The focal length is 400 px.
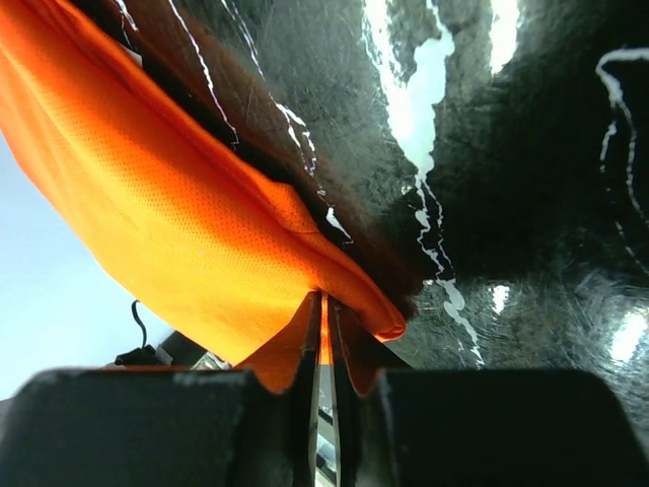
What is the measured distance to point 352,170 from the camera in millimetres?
101

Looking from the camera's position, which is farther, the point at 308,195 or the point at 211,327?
the point at 211,327

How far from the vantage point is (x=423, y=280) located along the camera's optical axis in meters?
0.114

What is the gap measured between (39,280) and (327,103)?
0.838 m

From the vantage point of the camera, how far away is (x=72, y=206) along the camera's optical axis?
0.212 meters

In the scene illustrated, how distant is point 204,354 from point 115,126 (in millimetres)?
564

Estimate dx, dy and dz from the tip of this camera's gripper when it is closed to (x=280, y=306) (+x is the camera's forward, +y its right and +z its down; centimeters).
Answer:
(0.1, -1.6, 0.3)

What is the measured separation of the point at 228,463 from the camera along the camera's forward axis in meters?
0.030

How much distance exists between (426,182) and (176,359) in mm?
611

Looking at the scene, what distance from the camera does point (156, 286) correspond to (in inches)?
8.77

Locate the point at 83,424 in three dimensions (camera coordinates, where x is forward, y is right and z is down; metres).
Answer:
(0.032, -0.020, 0.014)

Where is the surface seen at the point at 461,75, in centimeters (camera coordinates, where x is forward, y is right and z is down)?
(6.4, 2.2, -2.8)

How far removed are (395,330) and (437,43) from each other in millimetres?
95

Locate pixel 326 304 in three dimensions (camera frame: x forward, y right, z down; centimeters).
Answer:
(13.2, -0.1, 1.9)

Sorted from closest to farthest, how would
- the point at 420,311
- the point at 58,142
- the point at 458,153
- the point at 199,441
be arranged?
the point at 199,441 → the point at 458,153 → the point at 420,311 → the point at 58,142

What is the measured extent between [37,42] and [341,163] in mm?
108

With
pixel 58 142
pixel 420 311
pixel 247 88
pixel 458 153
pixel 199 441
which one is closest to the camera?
pixel 199 441

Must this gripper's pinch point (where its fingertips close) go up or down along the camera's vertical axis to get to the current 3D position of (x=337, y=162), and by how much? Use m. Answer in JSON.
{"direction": "up", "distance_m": 0.041}

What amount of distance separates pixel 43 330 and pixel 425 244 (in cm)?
89.8

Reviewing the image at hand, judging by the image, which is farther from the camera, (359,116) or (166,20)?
(166,20)

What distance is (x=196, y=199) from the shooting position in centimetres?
12.7

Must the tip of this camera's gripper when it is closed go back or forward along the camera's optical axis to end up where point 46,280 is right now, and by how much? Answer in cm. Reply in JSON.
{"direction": "forward", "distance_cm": 58.8}

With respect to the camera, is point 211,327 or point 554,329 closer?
point 554,329

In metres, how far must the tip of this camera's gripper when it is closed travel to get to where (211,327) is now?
0.101

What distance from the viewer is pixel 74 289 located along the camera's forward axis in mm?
782

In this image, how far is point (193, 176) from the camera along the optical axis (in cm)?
12.7

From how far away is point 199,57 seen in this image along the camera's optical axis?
11.1cm
